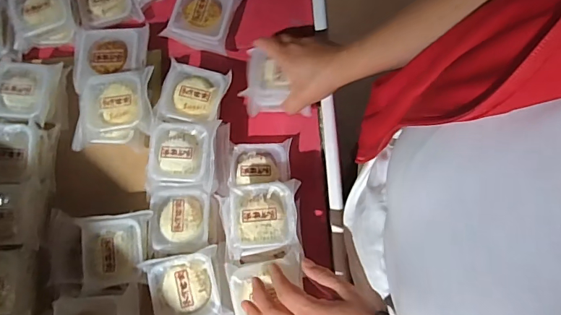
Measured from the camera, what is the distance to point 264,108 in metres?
0.608

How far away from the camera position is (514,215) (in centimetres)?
21.1

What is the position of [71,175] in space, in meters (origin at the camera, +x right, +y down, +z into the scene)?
(-0.313, 0.027, 0.630)

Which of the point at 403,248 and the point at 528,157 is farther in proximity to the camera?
the point at 403,248

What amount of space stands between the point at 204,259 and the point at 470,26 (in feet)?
1.264

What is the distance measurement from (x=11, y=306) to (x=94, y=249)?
0.389ft

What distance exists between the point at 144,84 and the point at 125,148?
10.0 centimetres

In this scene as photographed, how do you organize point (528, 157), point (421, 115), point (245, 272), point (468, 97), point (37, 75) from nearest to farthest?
point (528, 157) → point (468, 97) → point (421, 115) → point (245, 272) → point (37, 75)

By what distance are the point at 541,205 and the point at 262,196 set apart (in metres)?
0.360

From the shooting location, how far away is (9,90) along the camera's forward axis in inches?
23.01

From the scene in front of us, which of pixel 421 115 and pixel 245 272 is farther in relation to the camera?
pixel 245 272

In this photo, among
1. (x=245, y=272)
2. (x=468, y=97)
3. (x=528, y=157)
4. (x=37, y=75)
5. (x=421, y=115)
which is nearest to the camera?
(x=528, y=157)

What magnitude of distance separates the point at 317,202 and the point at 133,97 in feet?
0.982

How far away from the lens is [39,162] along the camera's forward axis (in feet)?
1.905

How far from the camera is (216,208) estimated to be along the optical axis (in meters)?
0.593

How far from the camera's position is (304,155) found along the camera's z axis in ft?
2.054

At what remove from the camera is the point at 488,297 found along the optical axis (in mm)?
211

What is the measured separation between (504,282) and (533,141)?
0.233 feet

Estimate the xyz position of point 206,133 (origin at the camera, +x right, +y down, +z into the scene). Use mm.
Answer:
(-100, -33, 564)

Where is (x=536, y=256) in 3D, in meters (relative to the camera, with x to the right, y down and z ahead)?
(0.123, 0.048, 0.201)

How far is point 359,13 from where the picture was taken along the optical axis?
1.843 metres

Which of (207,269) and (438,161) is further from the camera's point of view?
(207,269)

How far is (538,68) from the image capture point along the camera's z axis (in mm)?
183
